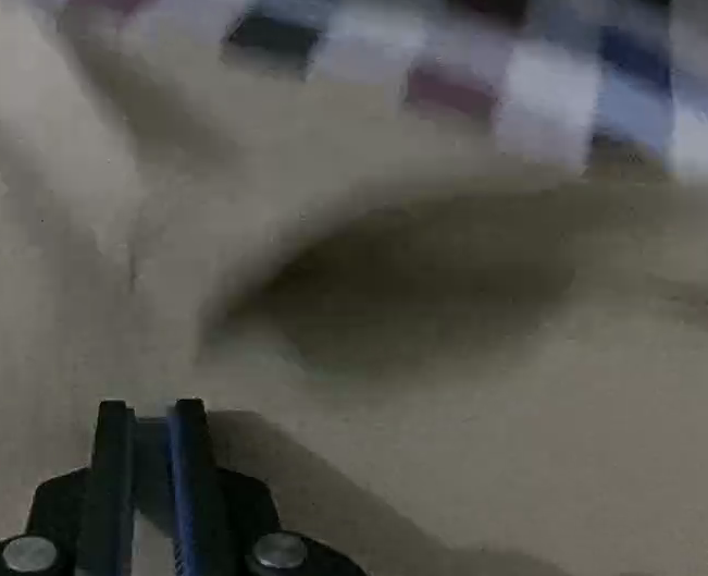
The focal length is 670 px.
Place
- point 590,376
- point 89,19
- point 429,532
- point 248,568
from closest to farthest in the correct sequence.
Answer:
1. point 248,568
2. point 429,532
3. point 590,376
4. point 89,19

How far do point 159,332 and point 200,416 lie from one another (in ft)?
0.085

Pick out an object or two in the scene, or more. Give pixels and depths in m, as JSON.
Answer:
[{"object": "sheet", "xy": [646, 60], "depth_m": 0.185}]

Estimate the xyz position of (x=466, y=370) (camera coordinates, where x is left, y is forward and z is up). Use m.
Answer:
(-0.022, 0.128, -0.016)

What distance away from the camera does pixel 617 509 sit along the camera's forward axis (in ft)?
0.385

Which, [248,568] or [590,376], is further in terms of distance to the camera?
[590,376]

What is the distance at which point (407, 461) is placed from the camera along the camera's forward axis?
11.8 centimetres

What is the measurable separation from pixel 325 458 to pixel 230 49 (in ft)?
0.353

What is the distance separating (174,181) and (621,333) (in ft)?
0.337

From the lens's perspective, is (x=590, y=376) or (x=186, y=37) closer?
(x=590, y=376)

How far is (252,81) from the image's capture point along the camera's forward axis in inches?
6.23

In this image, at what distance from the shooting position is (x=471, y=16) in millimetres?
182

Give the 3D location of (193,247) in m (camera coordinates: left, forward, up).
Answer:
(0.031, 0.128, 0.008)

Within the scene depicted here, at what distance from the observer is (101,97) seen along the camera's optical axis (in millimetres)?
142

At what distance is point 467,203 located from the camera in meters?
0.133

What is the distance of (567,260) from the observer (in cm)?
14.5

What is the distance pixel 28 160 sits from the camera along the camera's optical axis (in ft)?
0.456
